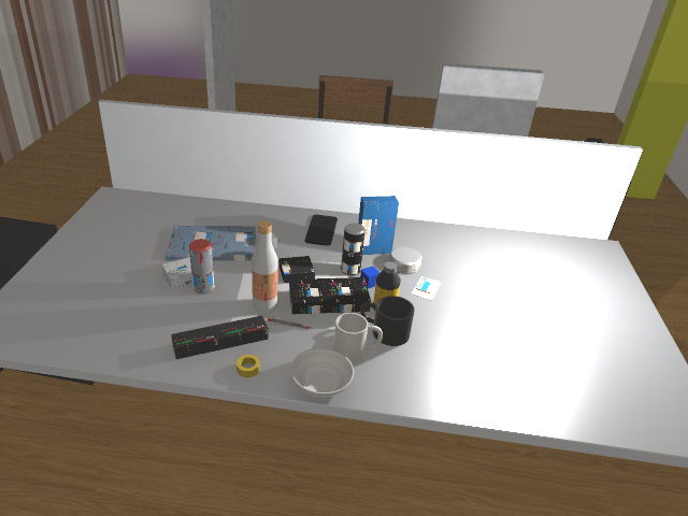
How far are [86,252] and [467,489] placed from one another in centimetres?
153.0

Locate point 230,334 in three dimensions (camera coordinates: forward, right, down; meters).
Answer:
(1.236, -0.247, 0.168)

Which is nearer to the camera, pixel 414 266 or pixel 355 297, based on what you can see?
pixel 355 297

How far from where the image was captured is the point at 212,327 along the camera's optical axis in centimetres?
125.1

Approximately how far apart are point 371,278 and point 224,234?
452mm

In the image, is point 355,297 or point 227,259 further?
point 227,259

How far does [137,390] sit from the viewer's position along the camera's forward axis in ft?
7.638

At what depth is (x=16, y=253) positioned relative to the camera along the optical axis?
1.987 m

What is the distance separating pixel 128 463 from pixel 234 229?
3.410 feet

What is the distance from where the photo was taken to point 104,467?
2.022 meters

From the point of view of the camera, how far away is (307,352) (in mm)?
1208

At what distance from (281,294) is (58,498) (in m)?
1.204

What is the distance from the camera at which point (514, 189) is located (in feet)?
5.916

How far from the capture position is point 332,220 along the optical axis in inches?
67.96

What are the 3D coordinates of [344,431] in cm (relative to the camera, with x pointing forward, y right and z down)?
(225.3, 0.1, 68.0)

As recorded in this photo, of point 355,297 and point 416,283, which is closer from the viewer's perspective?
point 355,297

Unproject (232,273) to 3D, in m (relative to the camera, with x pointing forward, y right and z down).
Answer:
(1.482, -0.290, 0.041)

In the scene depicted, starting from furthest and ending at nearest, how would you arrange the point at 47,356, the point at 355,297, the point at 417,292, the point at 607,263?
the point at 607,263 > the point at 417,292 > the point at 355,297 > the point at 47,356

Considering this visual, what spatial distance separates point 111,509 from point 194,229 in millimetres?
1036

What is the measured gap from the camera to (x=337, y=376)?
1.201 metres

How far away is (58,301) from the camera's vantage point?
52.53 inches

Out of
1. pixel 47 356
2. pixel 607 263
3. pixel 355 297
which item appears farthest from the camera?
pixel 607 263

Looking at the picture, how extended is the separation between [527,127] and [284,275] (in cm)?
157.5
